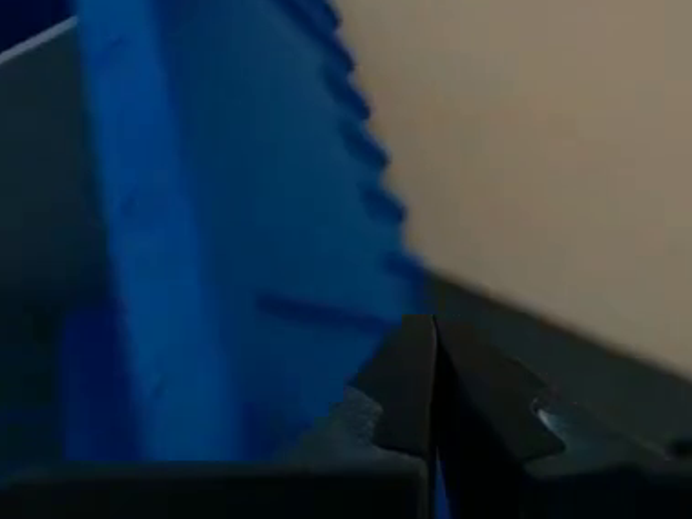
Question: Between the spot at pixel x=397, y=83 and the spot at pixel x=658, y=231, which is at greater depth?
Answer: the spot at pixel x=397, y=83

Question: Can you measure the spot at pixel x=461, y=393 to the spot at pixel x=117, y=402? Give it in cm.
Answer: approximately 26.9 centimetres

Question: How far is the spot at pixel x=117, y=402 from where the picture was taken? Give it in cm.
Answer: approximately 30.7 centimetres

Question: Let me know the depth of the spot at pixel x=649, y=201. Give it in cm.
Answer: approximately 25.4 centimetres

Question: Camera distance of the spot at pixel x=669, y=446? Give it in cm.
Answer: approximately 23.5 centimetres

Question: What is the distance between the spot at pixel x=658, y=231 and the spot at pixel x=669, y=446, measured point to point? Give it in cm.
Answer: approximately 9.0 centimetres

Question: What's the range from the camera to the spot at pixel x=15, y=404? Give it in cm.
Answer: approximately 29.9 centimetres

